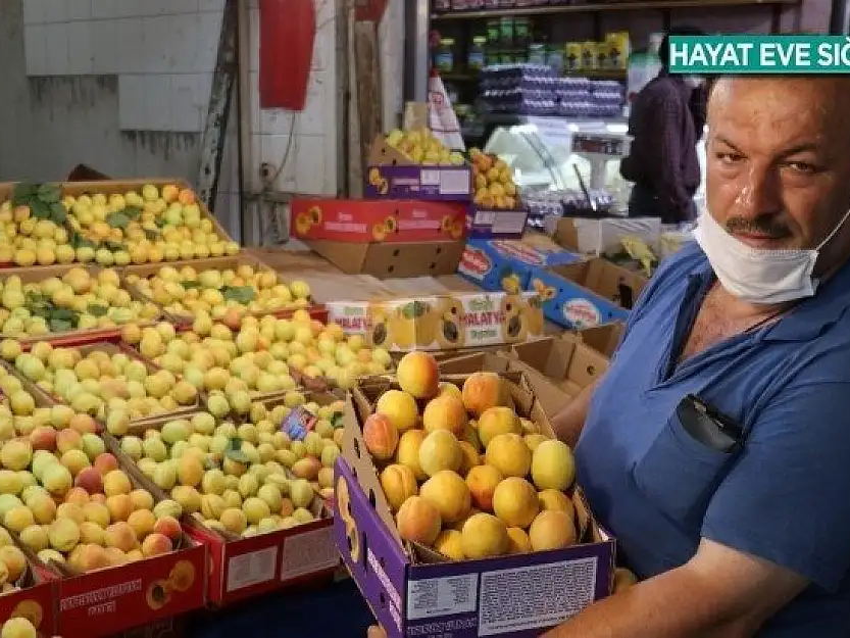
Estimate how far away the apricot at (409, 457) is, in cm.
169.3
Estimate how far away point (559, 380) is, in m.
3.836
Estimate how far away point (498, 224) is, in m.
5.242
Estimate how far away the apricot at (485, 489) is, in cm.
166.1
